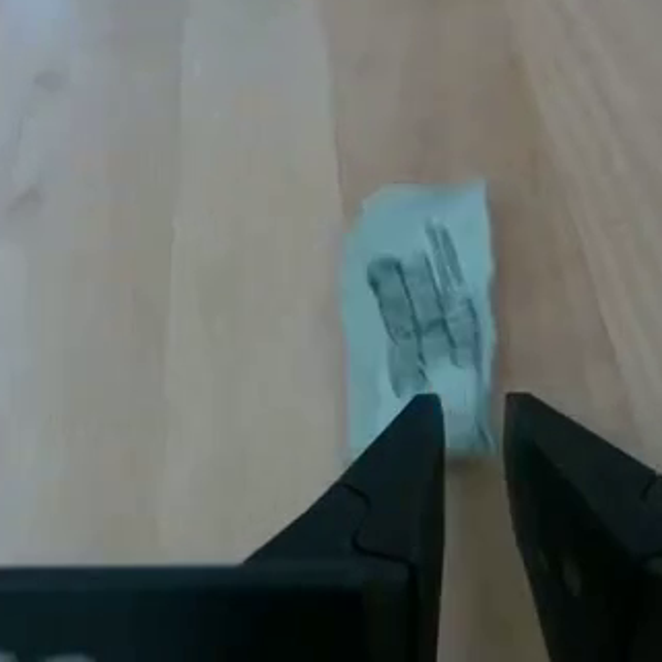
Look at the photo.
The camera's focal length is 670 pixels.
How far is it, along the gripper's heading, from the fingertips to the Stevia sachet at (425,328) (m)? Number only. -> 0.024
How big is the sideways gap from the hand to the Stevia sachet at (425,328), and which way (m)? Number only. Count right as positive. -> -0.006
